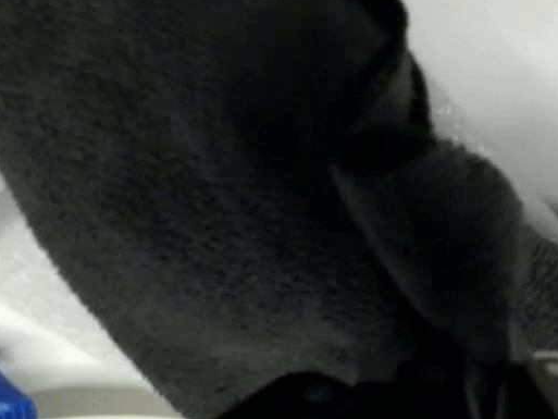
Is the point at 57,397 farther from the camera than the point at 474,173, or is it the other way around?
the point at 57,397
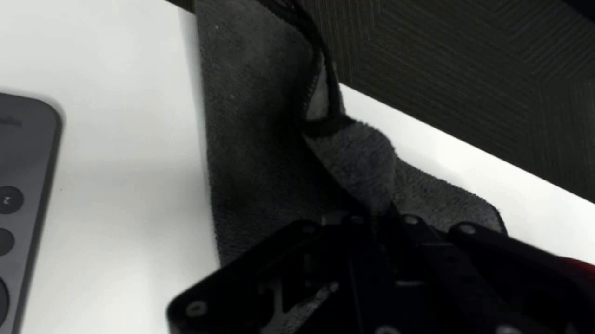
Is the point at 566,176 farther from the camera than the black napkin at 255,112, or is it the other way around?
the point at 566,176
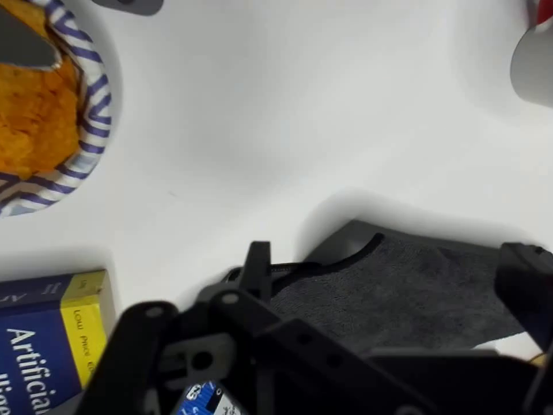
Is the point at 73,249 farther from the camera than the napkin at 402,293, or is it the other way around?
the napkin at 402,293
